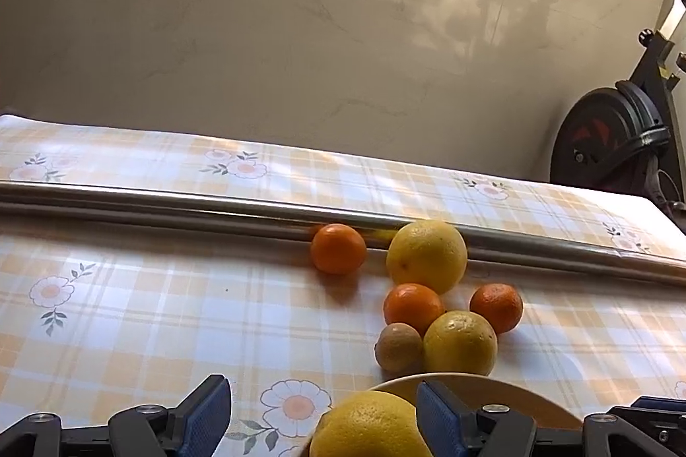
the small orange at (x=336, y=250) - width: 3.9 centimetres
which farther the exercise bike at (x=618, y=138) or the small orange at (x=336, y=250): the exercise bike
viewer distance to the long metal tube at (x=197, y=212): 36.1 centimetres
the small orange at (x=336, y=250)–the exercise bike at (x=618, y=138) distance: 119.3 centimetres
